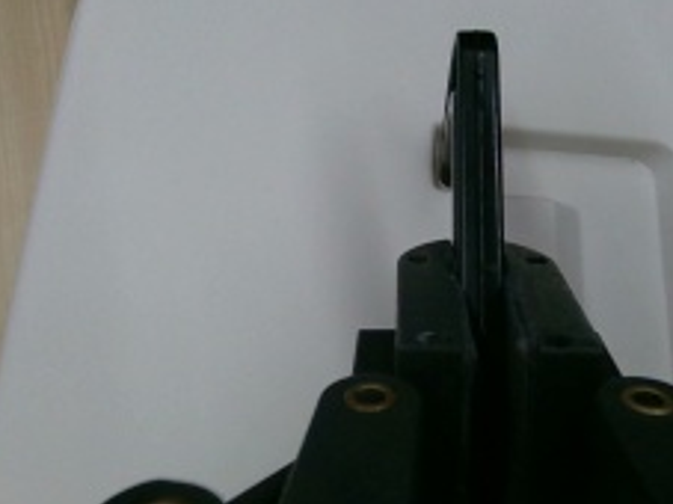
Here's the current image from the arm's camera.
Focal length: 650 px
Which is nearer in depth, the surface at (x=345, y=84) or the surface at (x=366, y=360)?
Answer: surface at (x=366, y=360)
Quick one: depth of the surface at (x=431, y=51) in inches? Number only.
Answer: 7.1
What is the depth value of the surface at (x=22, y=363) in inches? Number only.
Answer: 6.0
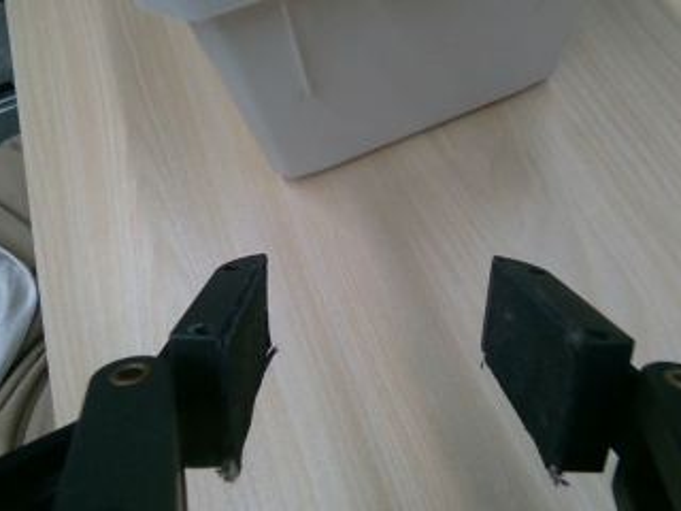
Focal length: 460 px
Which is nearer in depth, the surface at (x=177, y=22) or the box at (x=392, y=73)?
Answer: box at (x=392, y=73)
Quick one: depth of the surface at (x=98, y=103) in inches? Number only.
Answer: 11.1
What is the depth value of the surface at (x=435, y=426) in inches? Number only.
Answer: 7.6
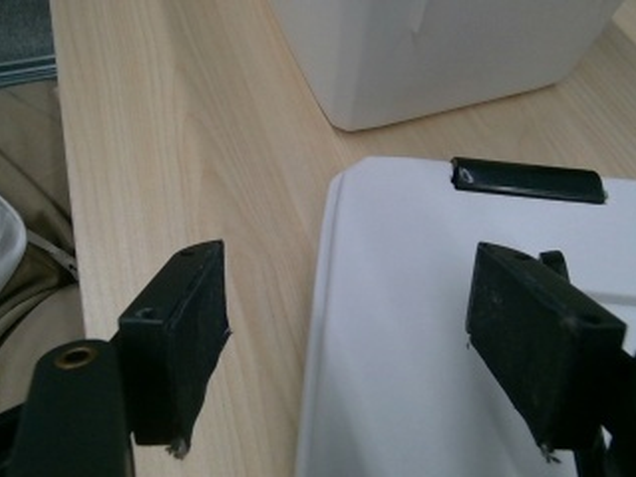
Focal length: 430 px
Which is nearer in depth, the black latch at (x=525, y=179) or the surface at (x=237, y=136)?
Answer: black latch at (x=525, y=179)
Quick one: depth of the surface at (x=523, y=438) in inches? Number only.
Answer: 5.9
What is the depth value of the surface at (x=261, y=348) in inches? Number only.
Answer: 7.3
